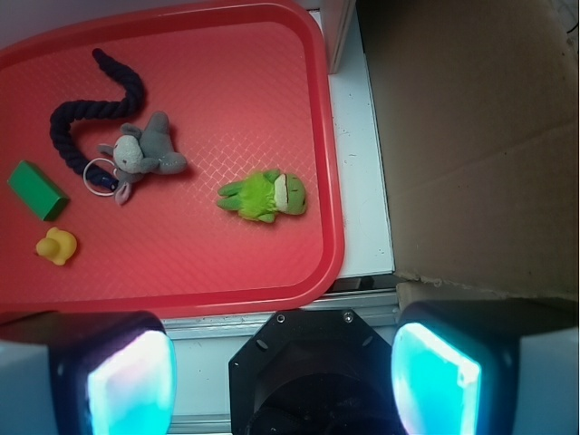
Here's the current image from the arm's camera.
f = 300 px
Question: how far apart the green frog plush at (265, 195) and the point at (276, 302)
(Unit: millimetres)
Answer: about 98 millimetres

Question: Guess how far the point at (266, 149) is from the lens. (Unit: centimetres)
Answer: about 29.1 centimetres

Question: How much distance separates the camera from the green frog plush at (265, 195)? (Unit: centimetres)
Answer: about 25.8 centimetres

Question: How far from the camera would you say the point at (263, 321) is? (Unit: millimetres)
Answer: about 278 millimetres

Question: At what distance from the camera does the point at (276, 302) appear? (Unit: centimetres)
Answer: about 27.3 centimetres

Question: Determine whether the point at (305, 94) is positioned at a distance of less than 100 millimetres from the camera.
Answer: no

